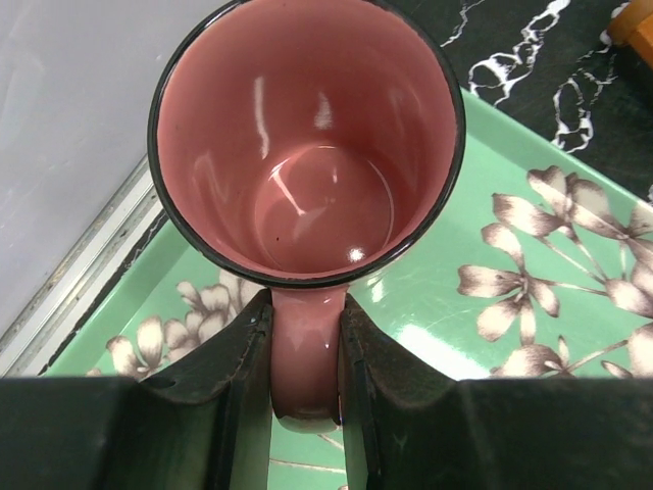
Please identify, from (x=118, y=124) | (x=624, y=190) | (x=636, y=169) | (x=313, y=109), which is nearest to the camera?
(x=313, y=109)

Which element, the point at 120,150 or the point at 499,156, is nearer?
the point at 499,156

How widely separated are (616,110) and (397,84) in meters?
0.18

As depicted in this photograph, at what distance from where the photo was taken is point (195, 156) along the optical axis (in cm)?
12.8

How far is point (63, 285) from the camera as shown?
263 mm

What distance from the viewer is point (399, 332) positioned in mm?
225

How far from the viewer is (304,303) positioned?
0.400ft

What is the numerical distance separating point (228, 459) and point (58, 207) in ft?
0.82

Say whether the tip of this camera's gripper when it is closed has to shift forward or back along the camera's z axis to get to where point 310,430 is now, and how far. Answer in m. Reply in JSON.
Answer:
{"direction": "back", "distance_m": 0.025}

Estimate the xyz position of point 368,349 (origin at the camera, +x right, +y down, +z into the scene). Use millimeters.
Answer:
(9, 22, 94)

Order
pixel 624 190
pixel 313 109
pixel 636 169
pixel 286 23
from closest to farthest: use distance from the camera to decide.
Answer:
1. pixel 286 23
2. pixel 313 109
3. pixel 624 190
4. pixel 636 169

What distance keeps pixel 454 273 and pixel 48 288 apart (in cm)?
24.4

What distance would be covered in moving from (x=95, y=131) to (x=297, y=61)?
0.17m

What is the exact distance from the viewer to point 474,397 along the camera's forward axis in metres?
0.04

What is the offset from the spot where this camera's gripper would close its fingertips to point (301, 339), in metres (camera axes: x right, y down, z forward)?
(0.000, 0.006, -0.030)

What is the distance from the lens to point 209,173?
13.4 cm

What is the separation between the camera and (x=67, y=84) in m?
0.22

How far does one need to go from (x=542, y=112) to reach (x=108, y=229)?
26.1 cm

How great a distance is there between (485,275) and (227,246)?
0.498 ft

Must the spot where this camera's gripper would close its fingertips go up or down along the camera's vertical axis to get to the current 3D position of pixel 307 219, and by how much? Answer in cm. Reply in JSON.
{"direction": "up", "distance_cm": 2.8}

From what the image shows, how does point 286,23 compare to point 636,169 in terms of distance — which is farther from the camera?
point 636,169

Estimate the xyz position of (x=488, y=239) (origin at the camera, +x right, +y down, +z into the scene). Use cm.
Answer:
(8.3, -0.3, 23.0)

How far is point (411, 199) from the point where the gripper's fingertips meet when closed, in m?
0.05

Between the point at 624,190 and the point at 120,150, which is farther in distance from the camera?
the point at 120,150

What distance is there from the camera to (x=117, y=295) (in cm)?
23.2

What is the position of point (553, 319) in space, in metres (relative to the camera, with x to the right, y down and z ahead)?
(0.112, 0.037, 0.220)

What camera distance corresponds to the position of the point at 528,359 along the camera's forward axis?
21.8cm
